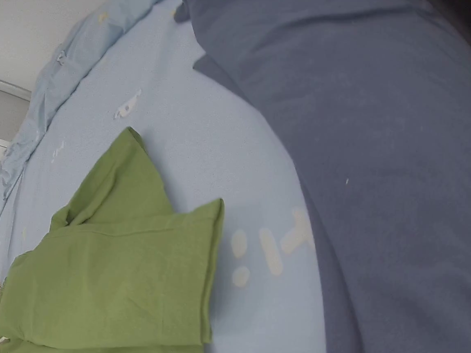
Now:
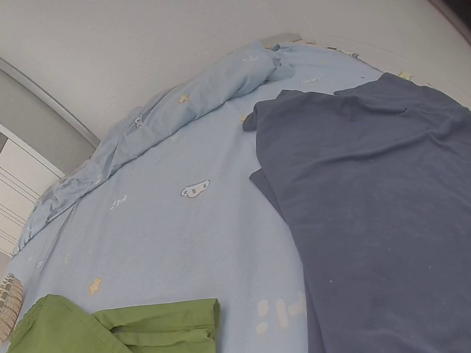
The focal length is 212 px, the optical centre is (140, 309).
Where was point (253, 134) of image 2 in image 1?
[188, 23]
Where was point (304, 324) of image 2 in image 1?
[312, 260]
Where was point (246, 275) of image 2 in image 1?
[209, 197]
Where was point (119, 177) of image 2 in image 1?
[56, 125]
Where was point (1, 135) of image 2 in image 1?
out of view
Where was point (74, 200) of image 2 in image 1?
[22, 166]
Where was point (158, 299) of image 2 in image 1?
hidden
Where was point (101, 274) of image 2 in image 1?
hidden
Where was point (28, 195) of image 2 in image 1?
out of view
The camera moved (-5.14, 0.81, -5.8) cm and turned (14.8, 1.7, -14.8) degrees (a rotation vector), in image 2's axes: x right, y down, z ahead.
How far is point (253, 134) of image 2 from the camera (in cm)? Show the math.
Match in image 1: (188, 23)
Lens distortion: too large to triangulate
Depth ≈ 26.8 cm
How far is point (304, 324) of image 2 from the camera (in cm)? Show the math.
Match in image 1: (312, 260)
Lens distortion: too large to triangulate
Depth ≈ 14.2 cm
